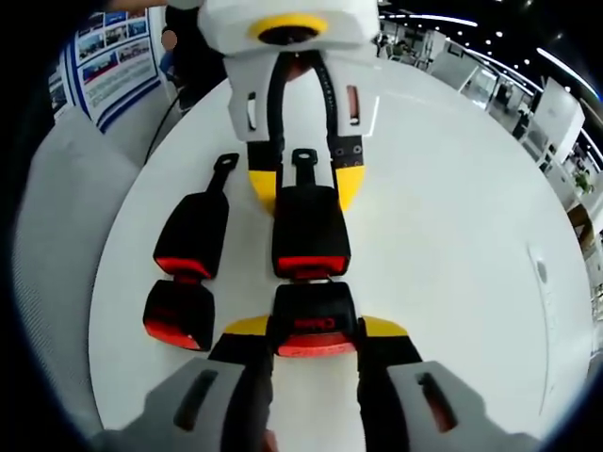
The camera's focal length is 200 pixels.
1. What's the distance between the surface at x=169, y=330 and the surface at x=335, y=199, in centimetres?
About 15.3cm.
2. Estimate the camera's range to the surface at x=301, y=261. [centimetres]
About 12.4cm.
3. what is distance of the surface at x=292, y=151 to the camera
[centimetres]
About 21.8cm.
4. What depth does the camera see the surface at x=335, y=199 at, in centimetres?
About 15.1cm.
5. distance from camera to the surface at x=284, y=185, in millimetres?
About 194mm.
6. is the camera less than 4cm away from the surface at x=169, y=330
Nope.
